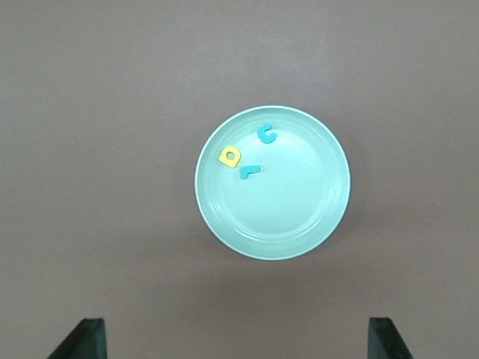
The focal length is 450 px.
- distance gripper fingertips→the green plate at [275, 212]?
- 423mm
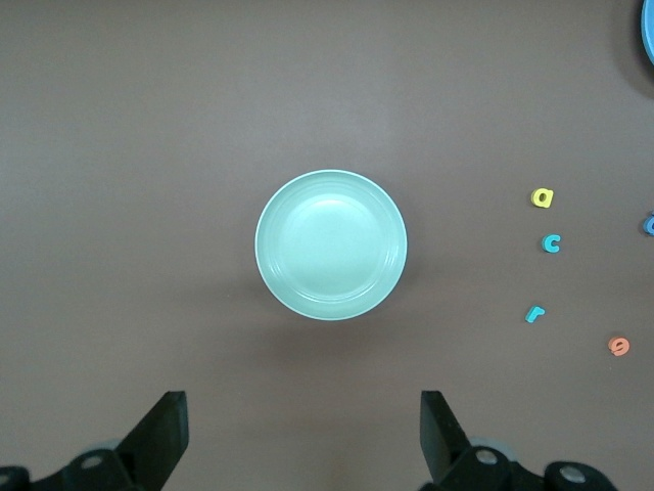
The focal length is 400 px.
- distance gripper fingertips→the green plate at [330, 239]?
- 375mm
